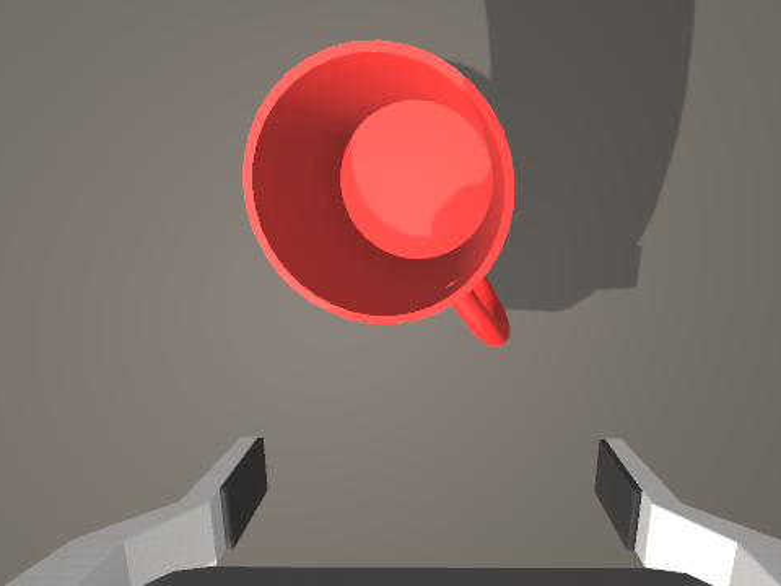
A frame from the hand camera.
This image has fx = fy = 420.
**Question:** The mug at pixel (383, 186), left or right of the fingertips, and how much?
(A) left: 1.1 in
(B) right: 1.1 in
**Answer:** A

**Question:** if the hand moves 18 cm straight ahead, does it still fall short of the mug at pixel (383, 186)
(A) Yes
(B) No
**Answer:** B

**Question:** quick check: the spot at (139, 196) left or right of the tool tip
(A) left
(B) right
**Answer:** A

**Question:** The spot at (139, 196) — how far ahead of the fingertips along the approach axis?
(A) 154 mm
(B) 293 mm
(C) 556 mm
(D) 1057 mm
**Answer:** A

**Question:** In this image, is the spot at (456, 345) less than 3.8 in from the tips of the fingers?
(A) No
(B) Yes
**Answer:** A

